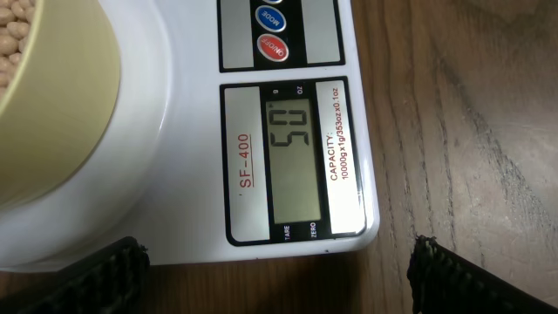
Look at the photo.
Tell me if the tool tip is pointed at the blue button @ <270, 17> with no more than 0.04 m of miss. Yes or no?
no
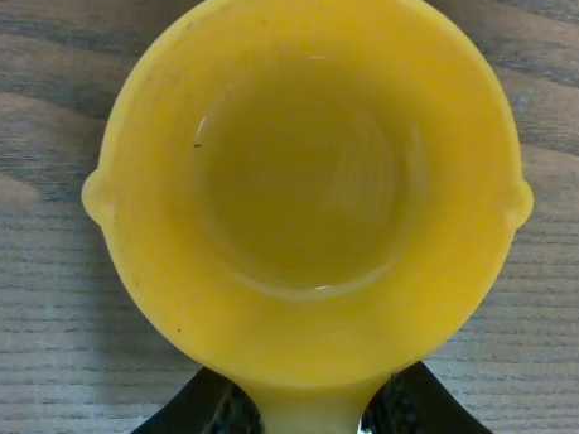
Tell me if the tool tip is pointed at the yellow scoop @ <308, 193> with no more than 0.02 m of miss. Yes or no?
no
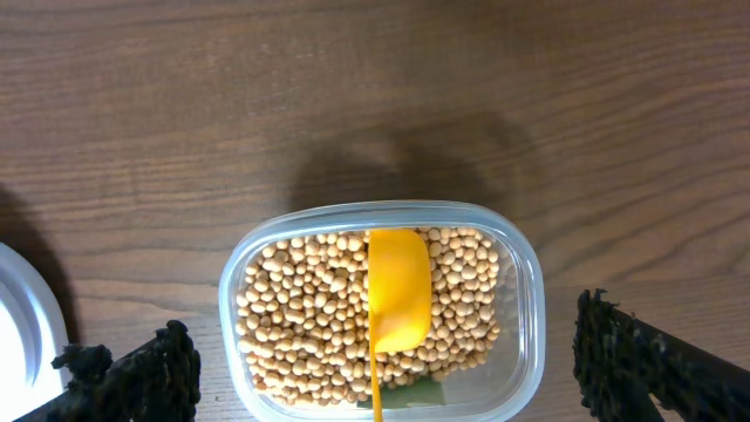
Tell me if the tool tip is pointed at the scoop @ <400, 294> with no more than 0.04 m of miss. Yes or no?
no
